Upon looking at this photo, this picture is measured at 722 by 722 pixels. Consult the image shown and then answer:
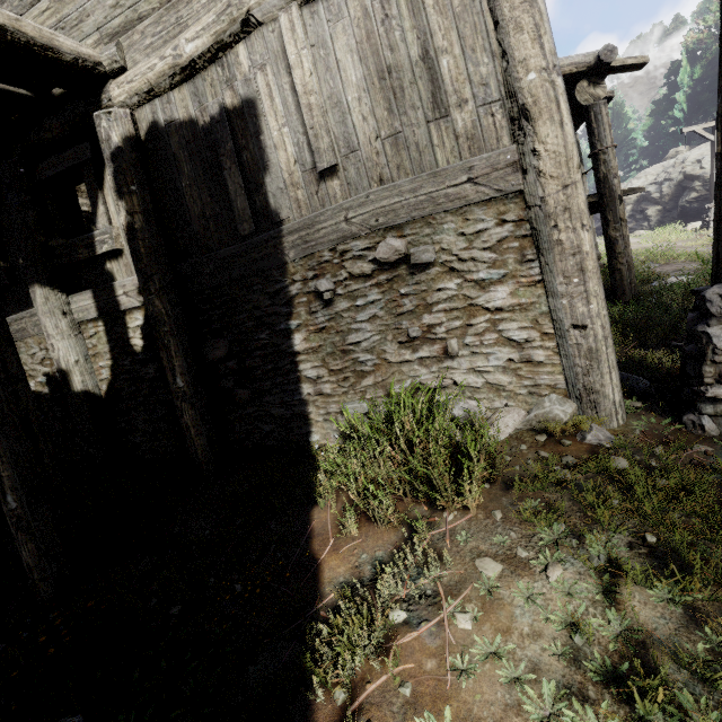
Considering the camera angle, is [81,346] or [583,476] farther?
[81,346]

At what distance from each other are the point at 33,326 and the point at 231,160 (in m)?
4.58

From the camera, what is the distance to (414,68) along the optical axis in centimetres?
355

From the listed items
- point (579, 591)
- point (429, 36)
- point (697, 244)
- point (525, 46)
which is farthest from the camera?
point (697, 244)

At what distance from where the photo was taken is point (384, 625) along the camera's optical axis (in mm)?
2172

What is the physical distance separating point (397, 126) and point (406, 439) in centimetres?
321

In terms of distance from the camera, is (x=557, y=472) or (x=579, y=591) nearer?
(x=579, y=591)

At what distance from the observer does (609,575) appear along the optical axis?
2.18 m

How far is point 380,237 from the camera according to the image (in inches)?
159

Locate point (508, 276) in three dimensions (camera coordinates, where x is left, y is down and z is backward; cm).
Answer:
(-151, -86, -371)

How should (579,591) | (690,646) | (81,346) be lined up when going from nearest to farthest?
(690,646), (579,591), (81,346)

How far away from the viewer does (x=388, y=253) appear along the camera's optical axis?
12.9 ft

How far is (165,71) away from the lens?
4367 mm

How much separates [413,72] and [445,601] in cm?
452

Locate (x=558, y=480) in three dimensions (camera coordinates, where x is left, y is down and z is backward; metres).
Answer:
(-1.62, 0.98, -2.96)

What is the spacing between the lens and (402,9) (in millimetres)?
3508

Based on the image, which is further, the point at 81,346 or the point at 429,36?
the point at 81,346

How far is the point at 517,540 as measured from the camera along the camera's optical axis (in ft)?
8.38

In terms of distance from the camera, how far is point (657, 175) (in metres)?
24.7

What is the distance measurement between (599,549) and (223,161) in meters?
5.25

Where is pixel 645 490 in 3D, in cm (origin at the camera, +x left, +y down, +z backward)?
(-205, 93, -260)

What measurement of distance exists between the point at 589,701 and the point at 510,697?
1.13 feet

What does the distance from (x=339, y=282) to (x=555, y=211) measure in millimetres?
2320
